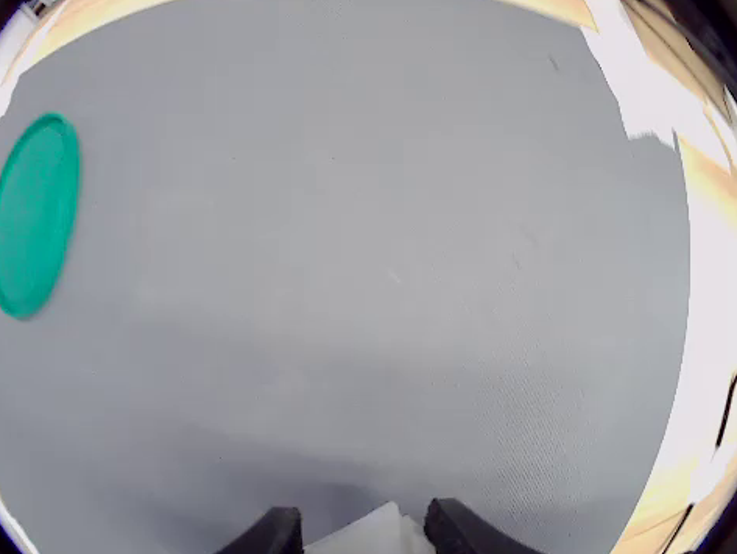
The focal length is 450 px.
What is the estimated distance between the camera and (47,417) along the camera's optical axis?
11.4 centimetres

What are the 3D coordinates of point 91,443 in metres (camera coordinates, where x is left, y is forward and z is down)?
(0.100, 0.112, 0.061)

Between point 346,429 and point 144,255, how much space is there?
7.6 centimetres

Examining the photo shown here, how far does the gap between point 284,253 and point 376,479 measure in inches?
2.59

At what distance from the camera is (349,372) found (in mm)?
111

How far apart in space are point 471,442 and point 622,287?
63 mm

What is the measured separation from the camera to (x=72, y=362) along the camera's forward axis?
11.5cm

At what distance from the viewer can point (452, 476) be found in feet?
0.354

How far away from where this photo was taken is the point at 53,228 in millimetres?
115

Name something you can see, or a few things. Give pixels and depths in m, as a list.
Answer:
- lid (35,214): 0.116 m

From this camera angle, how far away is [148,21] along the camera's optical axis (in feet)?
0.403

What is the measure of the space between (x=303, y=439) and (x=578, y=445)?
81 mm

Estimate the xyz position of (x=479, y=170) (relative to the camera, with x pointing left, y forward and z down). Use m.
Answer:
(-0.030, 0.112, -0.028)

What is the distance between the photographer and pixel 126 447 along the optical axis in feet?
0.367

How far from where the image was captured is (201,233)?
115 mm
